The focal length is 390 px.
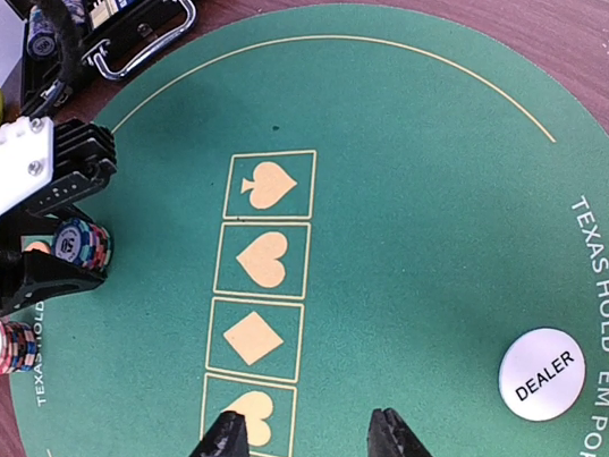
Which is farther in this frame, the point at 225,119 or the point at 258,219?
the point at 225,119

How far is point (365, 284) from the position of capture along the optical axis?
0.198 metres

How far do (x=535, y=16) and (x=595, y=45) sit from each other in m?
0.049

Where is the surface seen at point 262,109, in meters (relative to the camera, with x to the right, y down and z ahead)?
(-0.028, -0.079, 0.247)

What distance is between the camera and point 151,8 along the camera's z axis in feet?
0.954

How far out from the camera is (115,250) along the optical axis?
0.249 meters

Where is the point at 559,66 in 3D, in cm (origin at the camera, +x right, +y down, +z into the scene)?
(17.0, -10.7, 20.1)

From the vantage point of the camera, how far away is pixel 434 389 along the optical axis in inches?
6.82

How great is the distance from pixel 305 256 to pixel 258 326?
4.7cm

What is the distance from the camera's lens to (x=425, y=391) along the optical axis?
17.4 centimetres

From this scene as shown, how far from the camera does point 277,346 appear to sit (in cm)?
20.1

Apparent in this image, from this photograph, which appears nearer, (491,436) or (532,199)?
(491,436)

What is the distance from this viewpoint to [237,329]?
0.210m

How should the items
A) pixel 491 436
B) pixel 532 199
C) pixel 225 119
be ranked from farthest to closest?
pixel 225 119 > pixel 532 199 > pixel 491 436

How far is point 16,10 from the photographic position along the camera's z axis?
14.08 inches

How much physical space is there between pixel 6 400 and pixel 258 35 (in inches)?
15.02

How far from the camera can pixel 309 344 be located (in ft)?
0.646

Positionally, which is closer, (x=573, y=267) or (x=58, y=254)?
(x=573, y=267)

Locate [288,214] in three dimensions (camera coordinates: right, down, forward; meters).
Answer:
(-0.009, -0.008, 0.221)

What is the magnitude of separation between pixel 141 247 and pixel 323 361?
0.466 ft

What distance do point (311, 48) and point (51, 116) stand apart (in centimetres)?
27.4

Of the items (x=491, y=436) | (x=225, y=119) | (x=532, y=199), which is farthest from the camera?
(x=225, y=119)

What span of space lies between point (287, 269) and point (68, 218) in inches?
6.14
